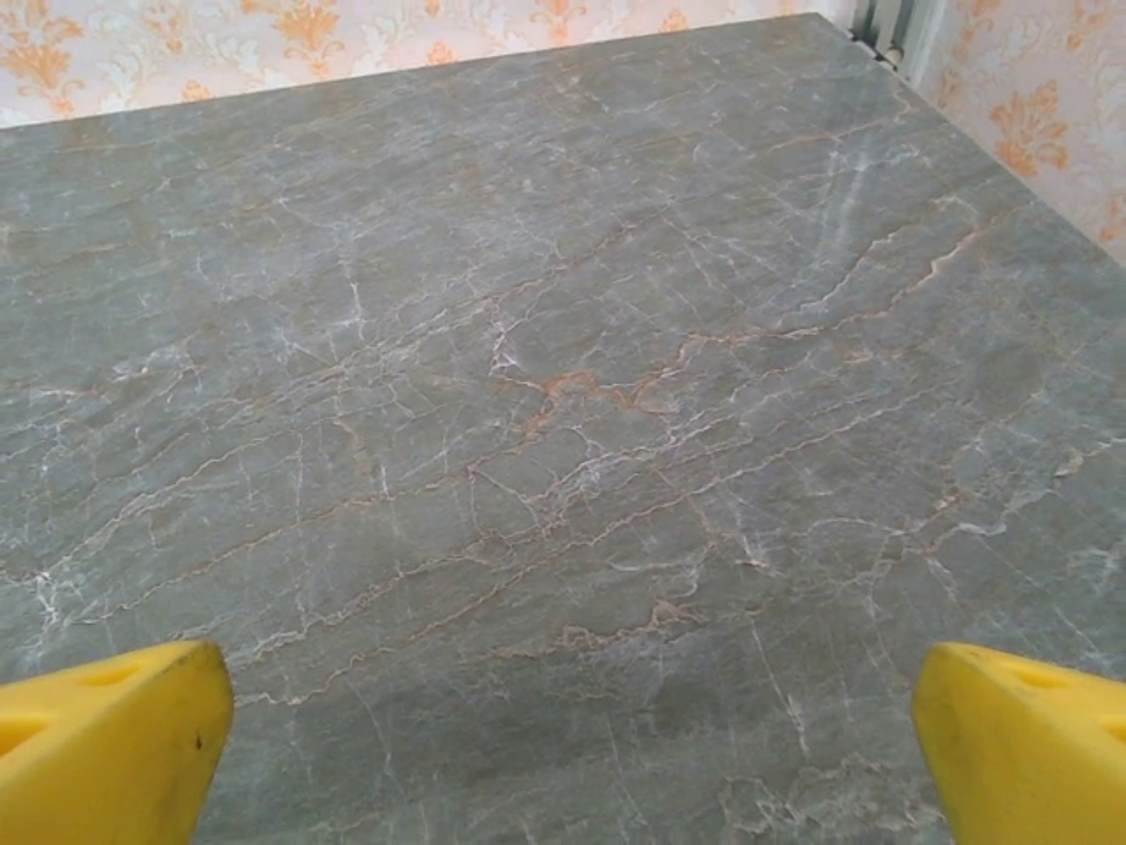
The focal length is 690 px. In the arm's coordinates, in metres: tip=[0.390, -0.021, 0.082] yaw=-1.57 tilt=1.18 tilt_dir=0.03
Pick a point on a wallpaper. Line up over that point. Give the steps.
Wallpaper: at (1026, 74)
Where the gripper would land: (598, 798)
Gap right in the picture ≈ 0.234 m
Gap up in the picture ≈ 0.332 m
Picture right, in the arm's axes = (cos(yaw), sin(yaw)) = (cos(-1.57), sin(-1.57)) = (0.001, -1.000)
Picture up, in the arm's axes = (-sin(yaw), cos(yaw)) = (1.000, 0.001)
Move = gap right × picture right + gap up × picture up = 0.234 × (0.001, -1.000) + 0.332 × (1.000, 0.001) = (0.332, -0.234) m
Target = tip + move = (0.390, -0.021) + (0.332, -0.234) = (0.722, -0.255) m
Length of the move = √(0.332² + (-0.234)²) = 0.406 m
Lined up already (within 0.02 m)? 0.406 ≥ 0.02, so no
